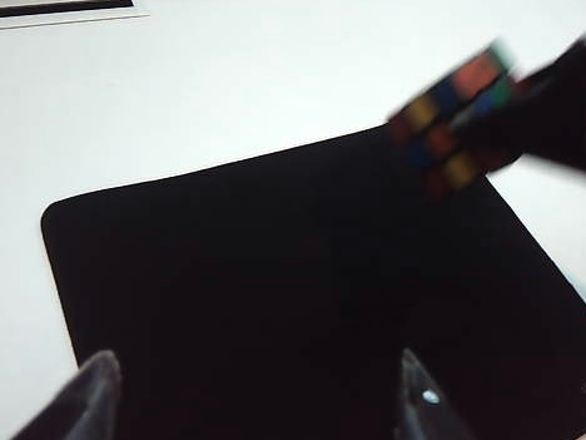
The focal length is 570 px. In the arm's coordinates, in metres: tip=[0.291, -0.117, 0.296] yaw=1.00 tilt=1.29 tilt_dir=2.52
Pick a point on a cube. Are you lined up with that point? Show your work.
Cube: at (457, 120)
Where the gripper would land if it went straight down: below the image
Offset right in the image: about 0.110 m
Offset up in the image: about 0.195 m
Image right, in the arm's axes = (cos(yaw), sin(yaw)) = (cos(1.00), sin(1.00)) = (0.540, 0.841)
Image up, in the arm's axes = (-sin(yaw), cos(yaw)) = (-0.841, 0.540)
Move = offset right * image right + offset up * image up = 0.110 * (0.540, 0.841) + 0.195 * (-0.841, 0.540) = (-0.105, 0.198) m
New position = tip + move = (0.291, -0.117) + (-0.105, 0.198) = (0.186, 0.081) m
Distance to move = sqrt((-0.105)^2 + 0.198^2) = 0.224 m
Lined up (within 0.02 m)? 0.224 >= 0.02, so no
